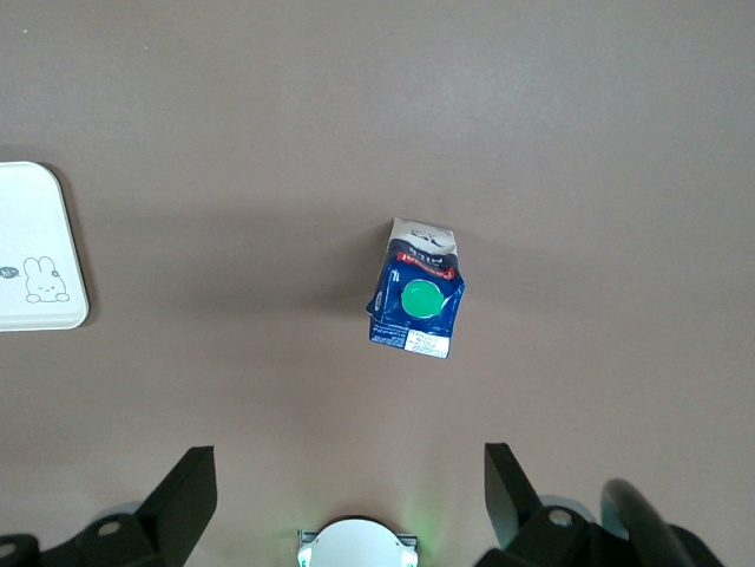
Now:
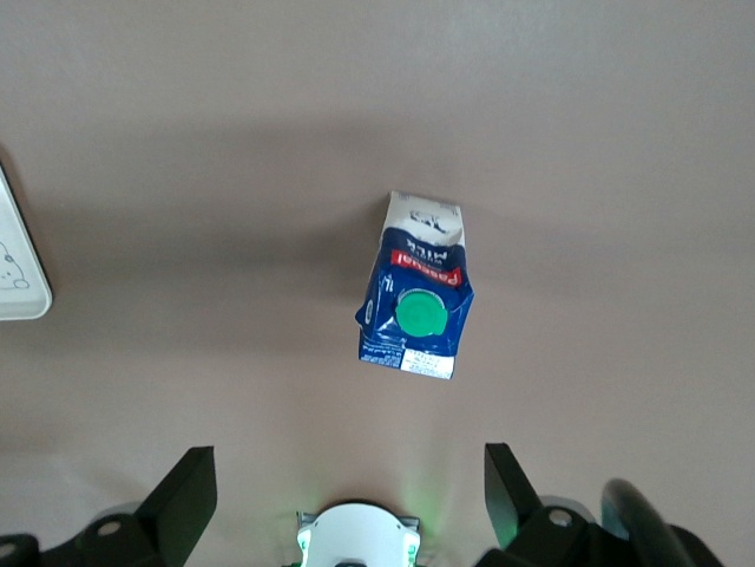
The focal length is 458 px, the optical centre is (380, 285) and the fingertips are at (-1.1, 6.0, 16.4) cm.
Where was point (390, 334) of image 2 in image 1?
[396, 317]
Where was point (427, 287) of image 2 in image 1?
[427, 278]
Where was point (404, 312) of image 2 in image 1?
[407, 297]
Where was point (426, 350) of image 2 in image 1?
[426, 330]
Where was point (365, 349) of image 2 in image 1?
[375, 330]
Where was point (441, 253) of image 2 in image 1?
[438, 259]
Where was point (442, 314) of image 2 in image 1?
[440, 299]
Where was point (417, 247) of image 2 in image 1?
[417, 253]
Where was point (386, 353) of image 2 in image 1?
[392, 335]
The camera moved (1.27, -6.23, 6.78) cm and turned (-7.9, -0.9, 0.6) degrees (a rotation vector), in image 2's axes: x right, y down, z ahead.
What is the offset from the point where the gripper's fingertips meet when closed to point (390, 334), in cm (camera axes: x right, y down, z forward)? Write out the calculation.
In image 1: (396, 317)
Lens distortion: small
Without the rotation = (396, 317) rotated by (7.9, 0.9, -0.6) degrees = (403, 254)
Shift in y = 254 - 334 = -80 px
Pixels from centre = 254 - 285 = -31 px
Depth = (focal length · move down - pixels from centre · move ahead) / shift = (458 · (-6.23) - (-31) · 6.78) / (-80) = (-2853.34 - (-210.18)) / (-80) = -2643.16 / (-80) = 33.0 cm
Right of the camera = (x - centre x) · depth / focal length = (390 - 380) · 33.0 / 458 = 0.7 cm
Down from the camera = (y - centre y) · depth / focal length = (334 - 285) · 33.0 / 458 = 3.5 cm
From the fingertips = (right, down, depth) - fingertips = (0.7, 3.5, 33.0) - (-1.1, 6.0, 16.4) = (1.8, -2.5, 16.6) cm
Between the fingers? no
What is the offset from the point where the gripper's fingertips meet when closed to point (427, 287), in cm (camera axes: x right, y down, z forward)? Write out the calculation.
In image 1: (427, 278)
Lens distortion: small
Without the rotation = (427, 278) rotated by (7.9, 0.9, -0.6) degrees = (434, 214)
Shift in y = 214 - 287 = -73 px
Pixels from centre = 214 - 285 = -71 px
Depth = (focal length · move down - pixels from centre · move ahead) / shift = (458 · (-6.23) - (-71) · 6.78) / (-73) = (-2853.34 - (-481.38)) / (-73) = -2371.96 / (-73) = 32.5 cm
Right of the camera = (x - centre x) · depth / focal length = (427 - 380) · 32.5 / 458 = 3.3 cm
Down from the camera = (y - centre y) · depth / focal length = (287 - 285) · 32.5 / 458 = 0.1 cm
From the fingertips = (right, down, depth) - fingertips = (3.3, 0.1, 32.5) - (-1.1, 6.0, 16.4) = (4.4, -5.9, 16.1) cm
Between the fingers? no
